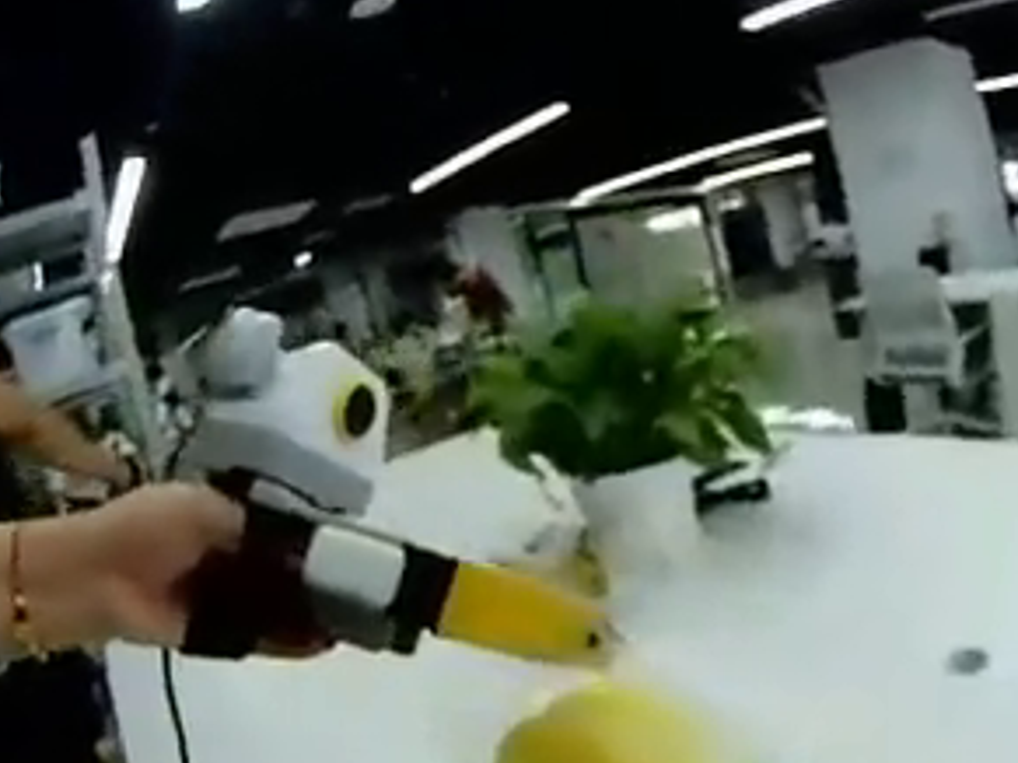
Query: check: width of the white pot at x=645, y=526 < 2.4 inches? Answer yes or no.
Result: No
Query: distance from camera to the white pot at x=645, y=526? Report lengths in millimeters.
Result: 870 millimeters
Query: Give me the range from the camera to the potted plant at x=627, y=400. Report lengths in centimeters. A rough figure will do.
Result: 81 centimeters
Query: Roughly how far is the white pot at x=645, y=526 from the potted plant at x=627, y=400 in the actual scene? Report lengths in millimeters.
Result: 154 millimeters
